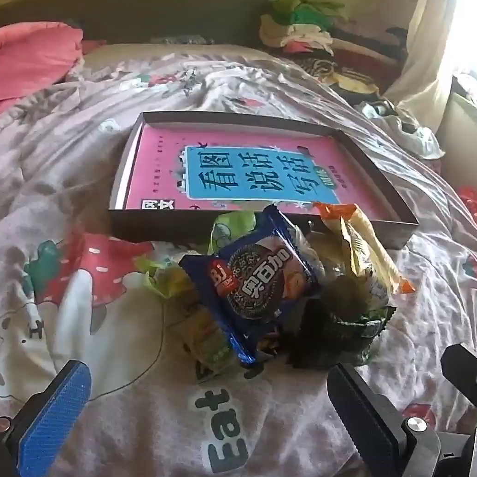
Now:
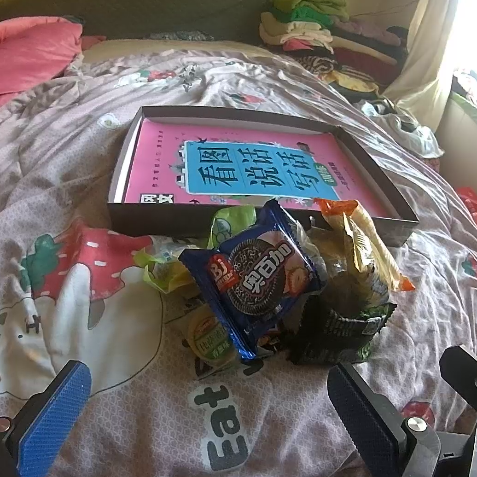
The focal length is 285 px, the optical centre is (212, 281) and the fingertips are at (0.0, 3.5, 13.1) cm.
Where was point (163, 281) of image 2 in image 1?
[164, 286]
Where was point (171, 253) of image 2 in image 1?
[172, 259]
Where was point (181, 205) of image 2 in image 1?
[181, 211]
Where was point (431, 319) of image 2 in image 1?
[432, 321]
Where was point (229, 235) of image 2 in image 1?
[228, 240]
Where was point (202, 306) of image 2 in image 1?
[203, 311]
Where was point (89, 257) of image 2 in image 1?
[91, 263]
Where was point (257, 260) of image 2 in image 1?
[256, 265]
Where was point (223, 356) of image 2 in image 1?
[223, 360]
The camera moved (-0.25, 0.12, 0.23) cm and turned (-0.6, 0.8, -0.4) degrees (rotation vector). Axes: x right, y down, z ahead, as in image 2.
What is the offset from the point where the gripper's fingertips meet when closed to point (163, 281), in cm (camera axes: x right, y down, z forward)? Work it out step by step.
In image 1: (164, 286)
Lens distortion: small
With the camera's turn undone = (164, 286) rotated by (0.6, -0.8, 0.4) degrees = (160, 283)
Shift in x = 160 - 163 = -3 px, too small to triangulate
Depth ≈ 18.4 cm
Right of the camera = (x - centre x) · depth / focal length = (163 - 212) · 18.4 / 285 = -3.2 cm
Down from the camera = (y - centre y) · depth / focal length = (281 - 281) · 18.4 / 285 = 0.0 cm
Offset = (right, down, depth) - fingertips = (-3.2, 0.0, 18.4) - (0.0, 3.5, 13.1) = (-3.2, -3.5, 5.3) cm
Would closing now pinch that exact spot? no
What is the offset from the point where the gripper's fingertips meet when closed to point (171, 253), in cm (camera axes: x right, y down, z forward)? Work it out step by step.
In image 1: (172, 259)
Lens distortion: small
With the camera's turn undone = (172, 259) rotated by (0.6, -0.8, 0.4) degrees = (168, 256)
Shift in x = 168 - 171 = -3 px, too small to triangulate
Depth ≈ 19.1 cm
Right of the camera = (x - centre x) · depth / focal length = (171 - 212) · 19.1 / 285 = -2.7 cm
Down from the camera = (y - centre y) · depth / focal length = (253 - 281) · 19.1 / 285 = -1.9 cm
Offset = (right, down, depth) - fingertips = (-2.7, -1.9, 19.1) - (0.0, 3.5, 13.1) = (-2.7, -5.4, 6.0) cm
Would closing now pinch that exact spot? no
